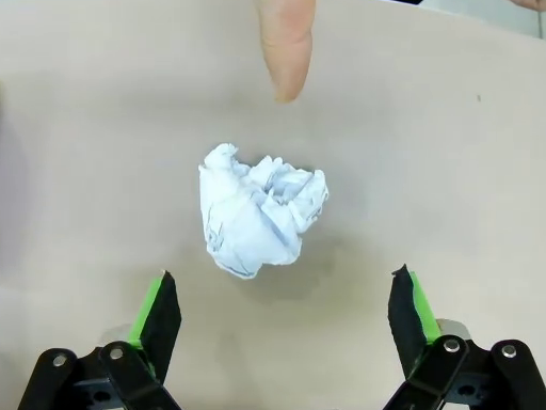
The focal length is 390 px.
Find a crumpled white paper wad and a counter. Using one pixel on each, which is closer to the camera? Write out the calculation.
Crumpled white paper wad: pixel (259, 210), depth ≈ 16.0 cm
Counter: pixel (470, 155), depth ≈ 18.3 cm
Depths: 16.0 < 18.3
Closer to the camera: crumpled white paper wad
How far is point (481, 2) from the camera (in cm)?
105.1
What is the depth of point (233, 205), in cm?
16.1
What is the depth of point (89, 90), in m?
0.177
